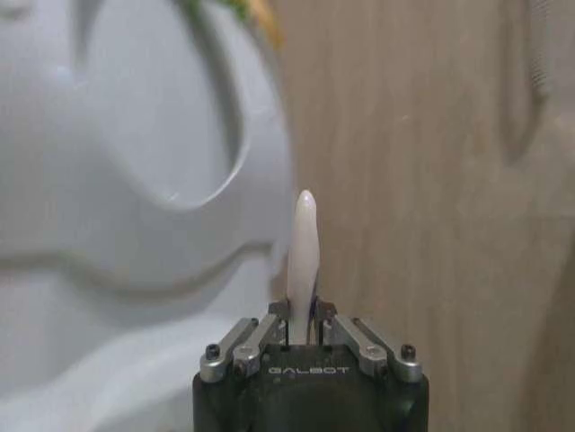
What's the range from the camera to the surface at (x=349, y=344)? Roughly is fine.
=> 14 centimetres.
Compare the surface at (x=123, y=291) with the surface at (x=369, y=33): which one is closer to the camera?
=> The surface at (x=123, y=291).
Need depth of the surface at (x=2, y=383) from the camera. Roughly is fine.
=> 23 centimetres.
